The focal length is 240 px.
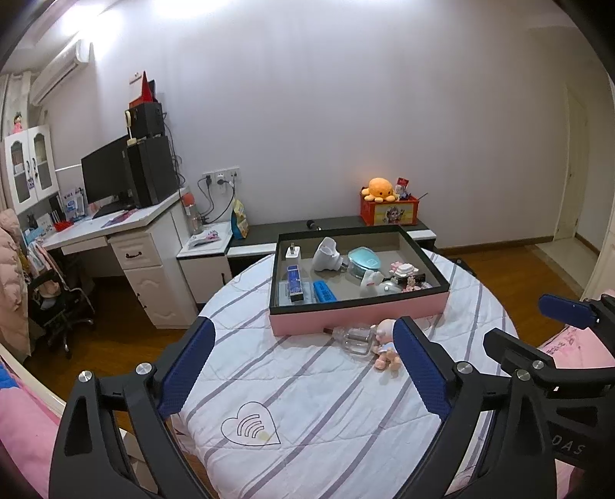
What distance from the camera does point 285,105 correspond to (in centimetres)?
117.5

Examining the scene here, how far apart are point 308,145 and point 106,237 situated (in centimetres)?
126.5

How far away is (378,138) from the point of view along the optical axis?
50.62 inches

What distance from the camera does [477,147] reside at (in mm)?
1273

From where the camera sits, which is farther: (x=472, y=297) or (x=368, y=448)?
(x=472, y=297)

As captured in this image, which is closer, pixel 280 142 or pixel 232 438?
pixel 232 438

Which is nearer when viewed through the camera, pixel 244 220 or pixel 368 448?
pixel 368 448

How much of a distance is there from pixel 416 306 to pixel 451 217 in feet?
5.287

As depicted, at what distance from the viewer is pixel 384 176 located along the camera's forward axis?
140.7 cm

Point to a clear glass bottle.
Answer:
(354,339)

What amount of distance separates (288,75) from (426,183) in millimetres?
1139

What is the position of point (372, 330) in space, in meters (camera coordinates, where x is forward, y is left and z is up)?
(0.314, -0.101, -0.110)

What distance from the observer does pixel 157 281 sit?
109.0 cm

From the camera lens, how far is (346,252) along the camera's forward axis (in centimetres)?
52.7

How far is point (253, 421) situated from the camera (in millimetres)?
221

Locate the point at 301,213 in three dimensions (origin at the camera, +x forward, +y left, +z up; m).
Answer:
(1.512, 0.004, 0.252)

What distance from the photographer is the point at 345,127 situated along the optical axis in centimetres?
125.2

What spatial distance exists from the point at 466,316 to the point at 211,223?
1.490 m
